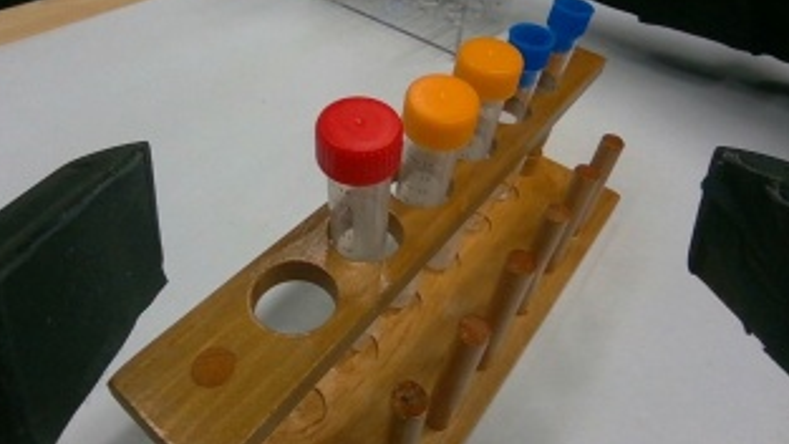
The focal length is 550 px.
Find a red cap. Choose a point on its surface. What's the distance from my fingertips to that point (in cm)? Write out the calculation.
Where the fingertips would meet: at (423, 176), depth ≈ 11.2 cm
Red cap: at (359, 124), depth ≈ 12.6 cm
Ahead = object depth − fingertip depth = 12.6 − 11.2 = 1.4 cm
Right of the fingertips ≈ -1.3 cm
Down from the fingertips ≈ -1.1 cm
Total distance = √(ahead² + right² + down²) = √(1.4² + (-1.3)² + (-1.1)²) = 2.2 cm
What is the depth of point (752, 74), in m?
0.440
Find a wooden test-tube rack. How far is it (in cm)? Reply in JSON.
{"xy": [230, 382], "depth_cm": 12.4}
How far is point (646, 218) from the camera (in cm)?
30.1
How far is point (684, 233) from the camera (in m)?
0.295
